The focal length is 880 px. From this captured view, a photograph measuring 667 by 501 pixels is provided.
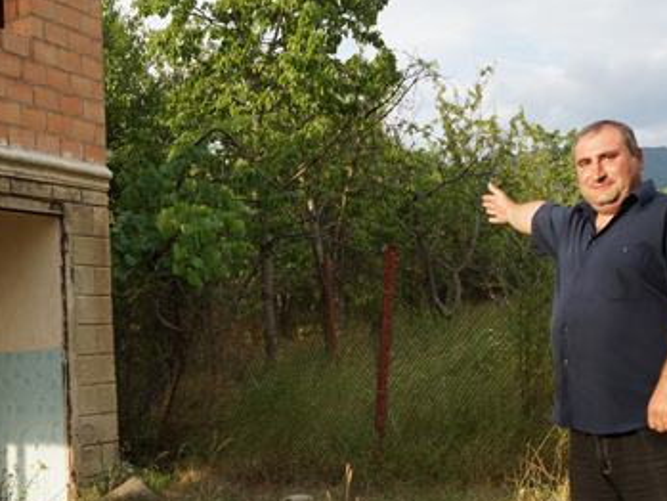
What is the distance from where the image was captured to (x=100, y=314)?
22.7ft

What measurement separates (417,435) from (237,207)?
2.48 metres

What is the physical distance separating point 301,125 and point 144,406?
7.63 metres

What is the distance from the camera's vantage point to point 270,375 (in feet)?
27.4

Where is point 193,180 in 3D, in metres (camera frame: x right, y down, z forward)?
(-1.25, -0.62, 7.86)

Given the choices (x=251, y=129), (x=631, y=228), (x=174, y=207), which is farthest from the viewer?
(x=251, y=129)

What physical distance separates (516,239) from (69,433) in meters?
9.11

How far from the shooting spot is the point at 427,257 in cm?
1419

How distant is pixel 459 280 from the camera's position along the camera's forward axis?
15.2m

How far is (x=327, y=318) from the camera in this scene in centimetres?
842

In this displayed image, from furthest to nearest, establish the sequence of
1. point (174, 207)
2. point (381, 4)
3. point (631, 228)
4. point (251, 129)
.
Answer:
point (381, 4) → point (251, 129) → point (174, 207) → point (631, 228)

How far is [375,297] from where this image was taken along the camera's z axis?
16.1 meters

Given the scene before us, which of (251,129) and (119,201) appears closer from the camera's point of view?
(119,201)

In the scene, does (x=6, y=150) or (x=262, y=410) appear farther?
(x=262, y=410)

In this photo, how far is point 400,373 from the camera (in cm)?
757

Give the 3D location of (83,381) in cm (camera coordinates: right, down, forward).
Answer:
(-195, 102, 667)

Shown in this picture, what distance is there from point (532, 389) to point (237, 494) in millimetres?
2542

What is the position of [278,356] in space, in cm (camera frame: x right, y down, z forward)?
(-59, 112, 933)

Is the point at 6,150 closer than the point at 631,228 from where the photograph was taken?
No

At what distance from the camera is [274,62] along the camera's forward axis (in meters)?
15.5

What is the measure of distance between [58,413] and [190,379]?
79.8 inches

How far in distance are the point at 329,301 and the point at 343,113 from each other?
24.0ft

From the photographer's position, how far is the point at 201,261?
7.24 m
